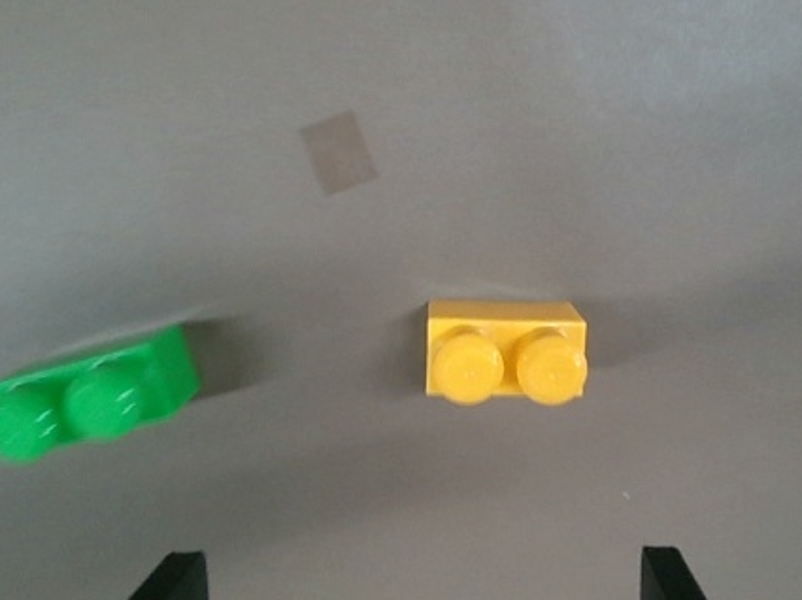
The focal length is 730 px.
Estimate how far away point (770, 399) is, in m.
0.334
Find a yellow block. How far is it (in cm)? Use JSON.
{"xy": [491, 350], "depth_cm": 27.2}
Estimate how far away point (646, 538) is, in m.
0.341
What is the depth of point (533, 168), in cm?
30.9
